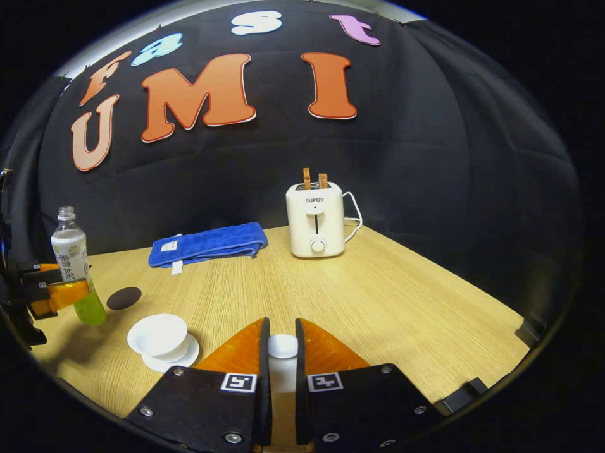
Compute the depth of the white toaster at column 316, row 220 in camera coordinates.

about 44.2 cm

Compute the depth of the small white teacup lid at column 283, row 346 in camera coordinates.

about 10.6 cm

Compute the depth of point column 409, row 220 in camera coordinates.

about 68.4 cm

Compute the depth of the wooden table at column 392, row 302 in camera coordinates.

about 27.8 cm

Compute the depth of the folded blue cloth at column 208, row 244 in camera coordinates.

about 56.0 cm

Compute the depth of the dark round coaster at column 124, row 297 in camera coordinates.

about 30.1 cm

